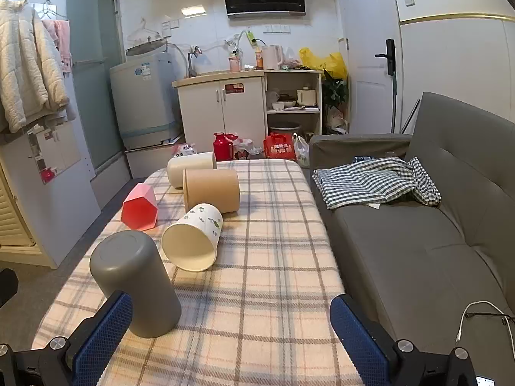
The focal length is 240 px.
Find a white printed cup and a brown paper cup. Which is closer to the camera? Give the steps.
White printed cup: pixel (191, 240), depth ≈ 29.1 cm
Brown paper cup: pixel (216, 188), depth ≈ 37.1 cm
Depths: 29.1 < 37.1
Closer: white printed cup
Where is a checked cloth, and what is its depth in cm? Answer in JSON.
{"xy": [255, 368], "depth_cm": 19.2}
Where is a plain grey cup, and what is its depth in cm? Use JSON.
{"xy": [127, 262], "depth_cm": 18.5}
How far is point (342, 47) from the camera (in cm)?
159.4
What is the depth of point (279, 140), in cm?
181.1
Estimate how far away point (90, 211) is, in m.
1.476
